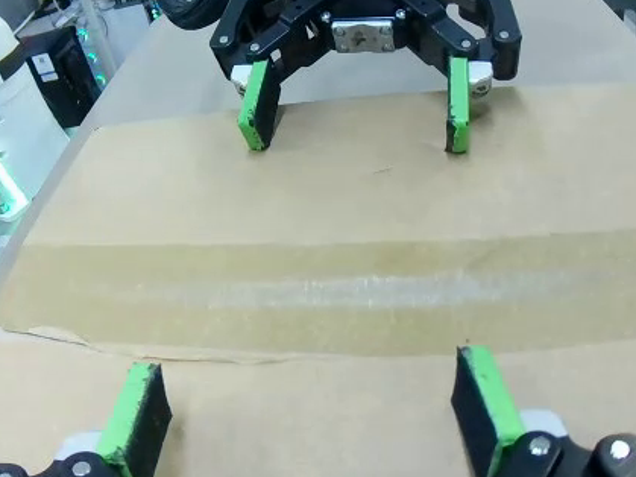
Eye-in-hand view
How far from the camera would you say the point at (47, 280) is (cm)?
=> approx. 21.1 cm
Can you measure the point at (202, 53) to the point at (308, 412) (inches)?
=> approx. 20.7 in
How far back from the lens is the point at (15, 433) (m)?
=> approx. 0.148 m
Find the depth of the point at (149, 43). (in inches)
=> approx. 25.1 in
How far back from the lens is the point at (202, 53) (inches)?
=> approx. 23.1 in
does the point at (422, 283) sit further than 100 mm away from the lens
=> yes
